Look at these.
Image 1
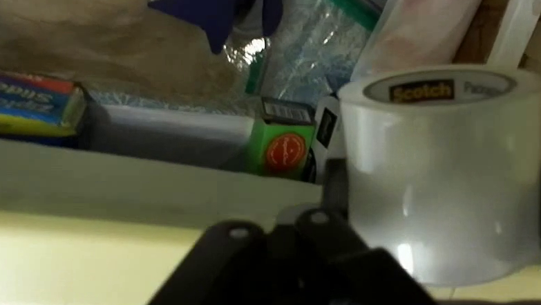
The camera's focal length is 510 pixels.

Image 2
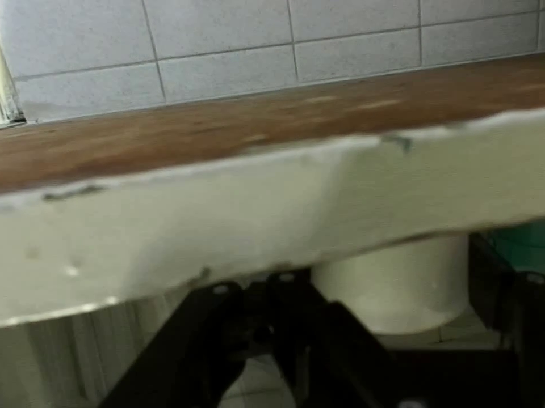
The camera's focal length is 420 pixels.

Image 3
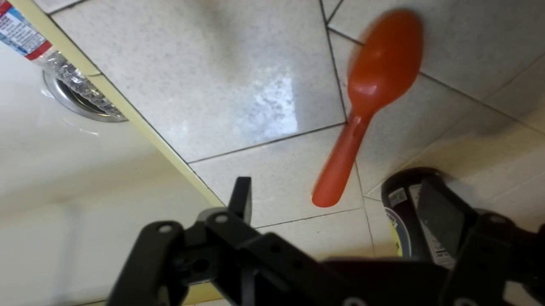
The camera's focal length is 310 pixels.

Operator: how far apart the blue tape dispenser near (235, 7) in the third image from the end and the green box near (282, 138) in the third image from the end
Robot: 4.5 inches
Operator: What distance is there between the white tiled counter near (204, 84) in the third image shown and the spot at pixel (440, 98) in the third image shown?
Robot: 5.1 inches
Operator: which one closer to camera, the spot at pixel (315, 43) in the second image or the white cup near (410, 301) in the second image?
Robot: the white cup near (410, 301) in the second image
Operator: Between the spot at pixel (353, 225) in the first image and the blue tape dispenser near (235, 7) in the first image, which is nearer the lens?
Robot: the spot at pixel (353, 225) in the first image
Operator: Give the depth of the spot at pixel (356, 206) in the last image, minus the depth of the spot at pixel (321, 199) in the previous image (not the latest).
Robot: 7.6 inches
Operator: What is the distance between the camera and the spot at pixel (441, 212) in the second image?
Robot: 2.9 inches
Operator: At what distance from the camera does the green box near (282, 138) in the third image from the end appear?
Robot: 16.6 inches
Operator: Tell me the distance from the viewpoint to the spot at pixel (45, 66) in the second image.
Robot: 12.7 inches
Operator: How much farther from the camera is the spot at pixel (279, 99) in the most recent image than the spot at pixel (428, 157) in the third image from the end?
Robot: 1.5 inches
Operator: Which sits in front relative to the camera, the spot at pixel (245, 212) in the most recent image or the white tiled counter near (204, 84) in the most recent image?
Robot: the spot at pixel (245, 212) in the most recent image
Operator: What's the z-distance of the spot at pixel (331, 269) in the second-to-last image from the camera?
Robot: 5.3 inches
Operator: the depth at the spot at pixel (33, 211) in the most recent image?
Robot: 21.9 inches
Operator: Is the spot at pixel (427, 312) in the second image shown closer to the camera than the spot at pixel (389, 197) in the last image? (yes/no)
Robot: yes
